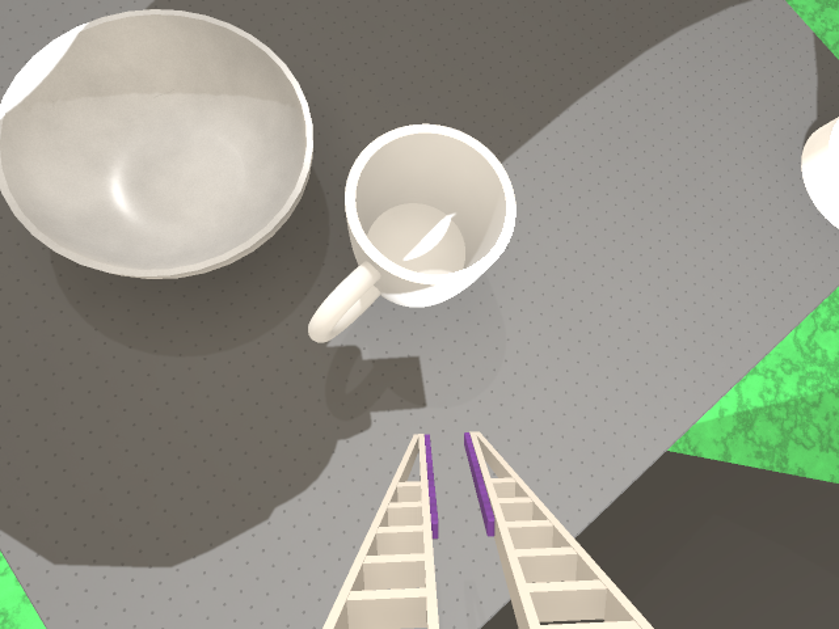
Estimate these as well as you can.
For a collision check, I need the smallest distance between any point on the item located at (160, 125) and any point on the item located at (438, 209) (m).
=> 0.023
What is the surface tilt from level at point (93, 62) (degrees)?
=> 66
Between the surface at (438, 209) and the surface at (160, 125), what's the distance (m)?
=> 0.158
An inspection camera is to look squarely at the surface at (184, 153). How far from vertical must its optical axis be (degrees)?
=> 0
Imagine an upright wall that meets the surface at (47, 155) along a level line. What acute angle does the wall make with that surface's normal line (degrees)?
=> 53
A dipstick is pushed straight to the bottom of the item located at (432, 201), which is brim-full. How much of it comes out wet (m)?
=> 0.059
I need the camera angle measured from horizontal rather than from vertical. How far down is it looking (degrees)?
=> 77
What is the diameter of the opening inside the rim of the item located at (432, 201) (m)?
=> 0.063
